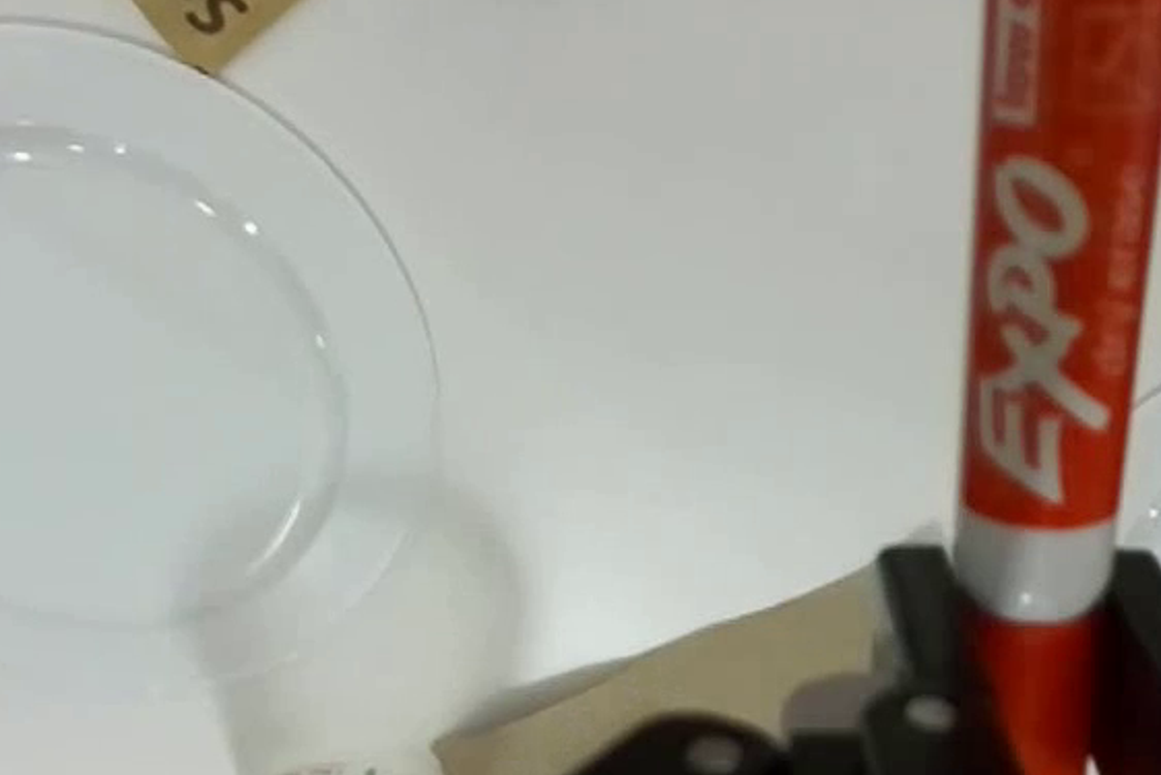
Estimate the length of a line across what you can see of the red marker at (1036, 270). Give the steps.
True size ≈ 1.6 cm
Edges: (974, 267), (1145, 277)
Apparent size = √((1145 - 974)² + (277 - 267)²) = 171 px
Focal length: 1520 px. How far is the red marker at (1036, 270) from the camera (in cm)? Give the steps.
Depth = focal length × true size / apparent size = 1520 × 1.6 / 171 = 14.2 cm
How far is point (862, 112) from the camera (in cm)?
37.0
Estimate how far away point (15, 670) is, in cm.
42.7
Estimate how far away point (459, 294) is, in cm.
38.7
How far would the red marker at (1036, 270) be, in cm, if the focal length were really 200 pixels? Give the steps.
Depth = focal length × true size / apparent size = 200 × 1.6 / 171 = 1.9 cm
